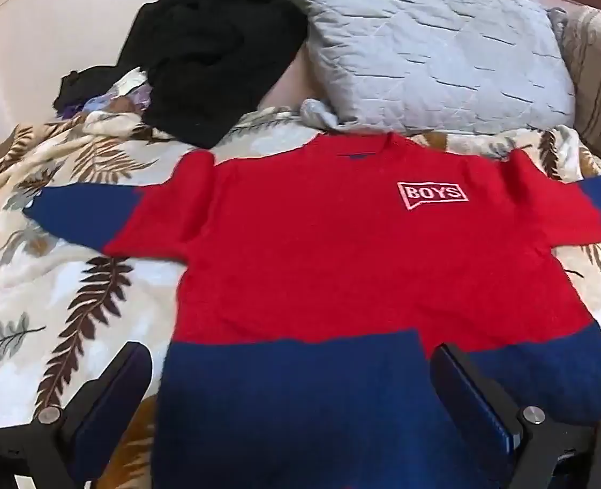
(1) Does the point at column 405, row 209 fall at a range of less than 20cm from the camera?
1: Yes 2: No
Solution: 2: No
(2) how far the point at column 346, row 319 from the point at column 383, row 101
1: 62.1cm 2: 16.4cm 3: 32.0cm
Solution: 3: 32.0cm
(3) Kindly provide the distance between the point at column 262, row 421 and the point at column 405, row 209.
1: 50.2cm 2: 25.6cm 3: 98.7cm 4: 13.0cm
Solution: 2: 25.6cm
(4) The point at column 383, row 101 — depth?
1: 247.7cm 2: 42.0cm 3: 75.9cm 4: 137.1cm
Solution: 2: 42.0cm
